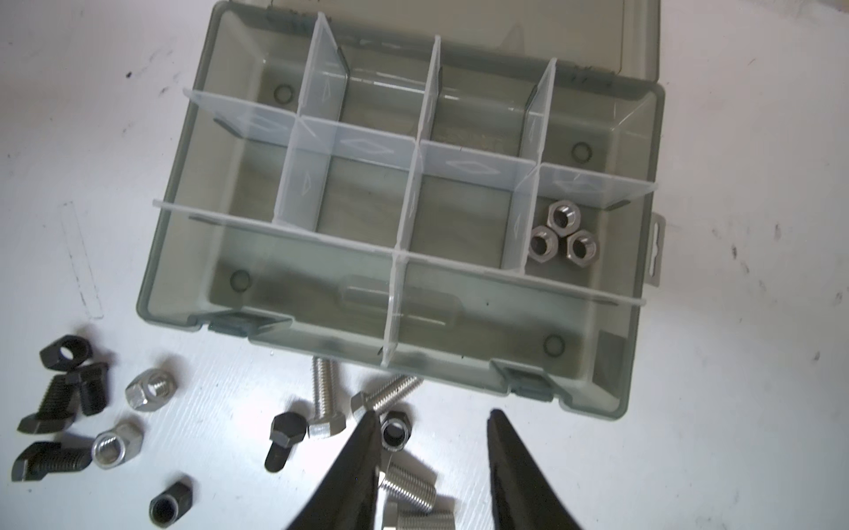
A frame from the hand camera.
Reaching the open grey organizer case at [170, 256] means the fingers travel 16.8 centimeters left, 0.6 centimeters up and 10.9 centimeters forward.
